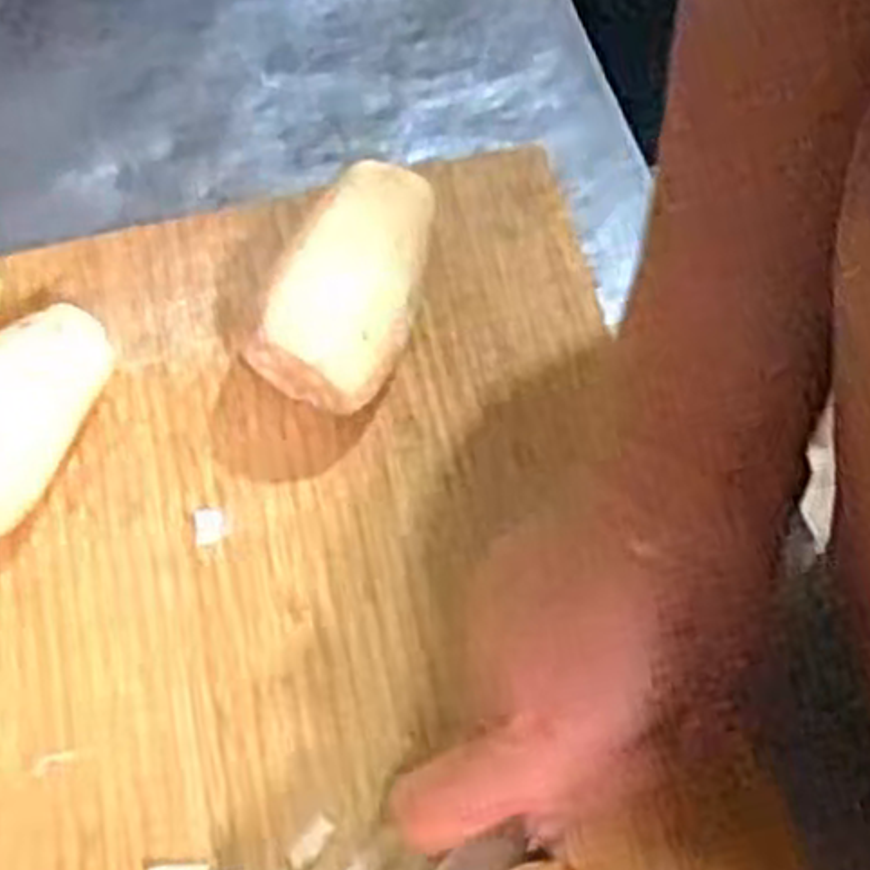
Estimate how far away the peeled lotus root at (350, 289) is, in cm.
51.4
